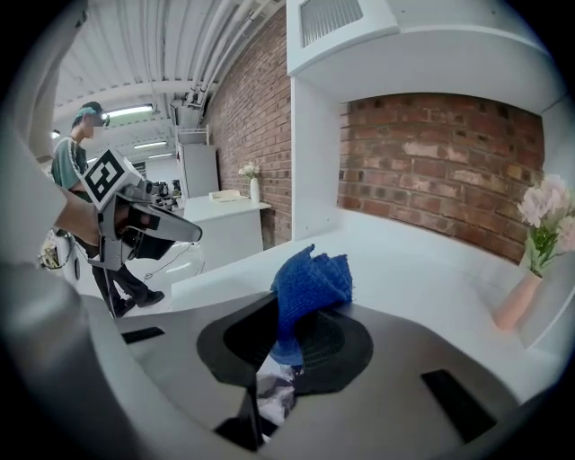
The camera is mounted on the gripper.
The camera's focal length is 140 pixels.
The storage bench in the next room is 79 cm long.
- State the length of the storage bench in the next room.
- 79 cm
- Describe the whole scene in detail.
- A gripper holds a crumpled blue cloth in front of a white shelf unit, with pink flowers in a pink vase on the right and a brick wall behind. On the left, a person in a cap stands near another gripper device bearing a black and white square marker. Further back there is a white counter with a vase of pale flowers, under a white ceiling with pipes and strip lights.
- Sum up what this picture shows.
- A wide-angle view from a gripper grasping a piece of fabric by a white shelf unit, in a room with brick walls.
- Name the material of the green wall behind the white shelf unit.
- The wall is reddish-brown, not green; it's brick.
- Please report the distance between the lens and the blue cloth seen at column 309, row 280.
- Approximately 7.6 centimetres.
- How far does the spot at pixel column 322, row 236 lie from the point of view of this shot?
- Approximately 47.9 centimetres.
